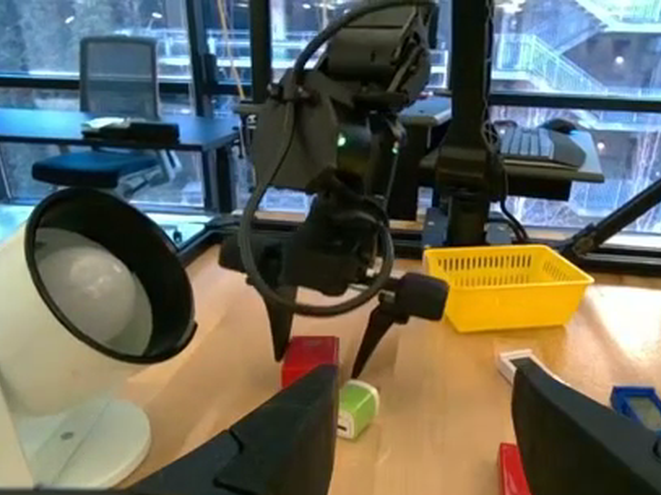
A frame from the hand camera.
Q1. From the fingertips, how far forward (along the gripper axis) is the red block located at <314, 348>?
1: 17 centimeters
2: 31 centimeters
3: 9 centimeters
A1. 2

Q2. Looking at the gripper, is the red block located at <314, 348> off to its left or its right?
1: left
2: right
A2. 1

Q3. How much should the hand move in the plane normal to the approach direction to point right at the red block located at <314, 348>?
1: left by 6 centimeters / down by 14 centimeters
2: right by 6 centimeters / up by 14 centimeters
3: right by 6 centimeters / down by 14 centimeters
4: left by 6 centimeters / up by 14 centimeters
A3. 1

